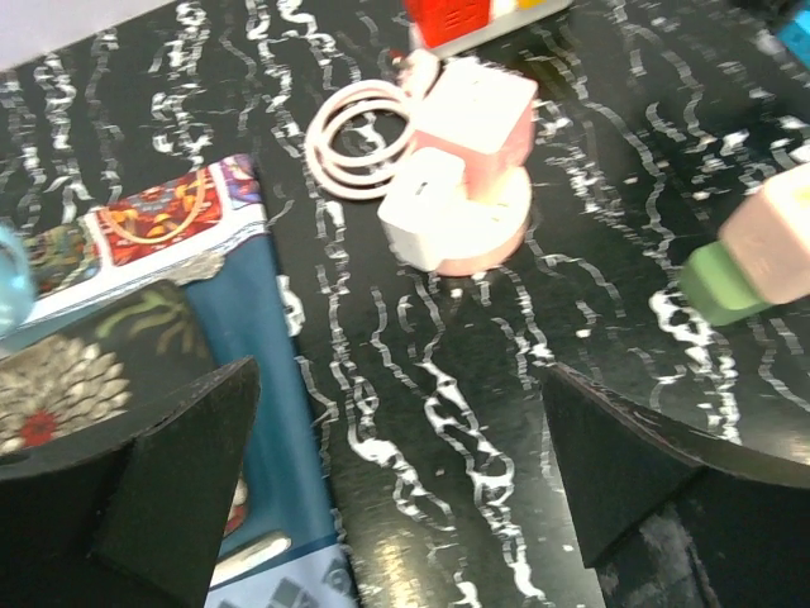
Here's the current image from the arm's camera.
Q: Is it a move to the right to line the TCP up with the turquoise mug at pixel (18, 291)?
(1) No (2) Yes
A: 1
